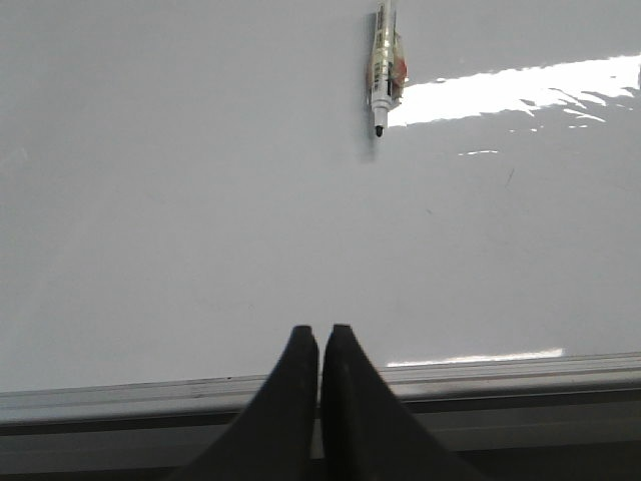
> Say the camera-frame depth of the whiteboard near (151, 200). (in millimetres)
362 mm.
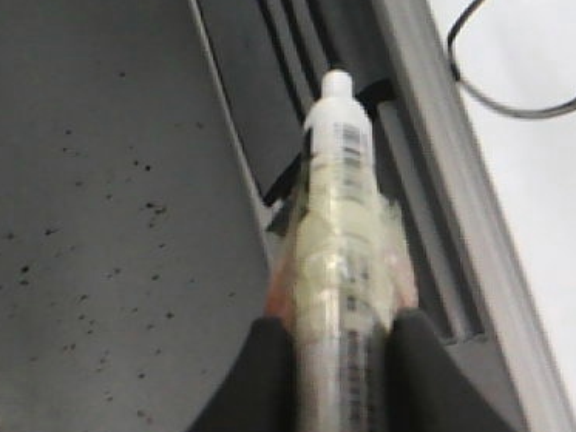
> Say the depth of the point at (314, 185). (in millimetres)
138 mm.
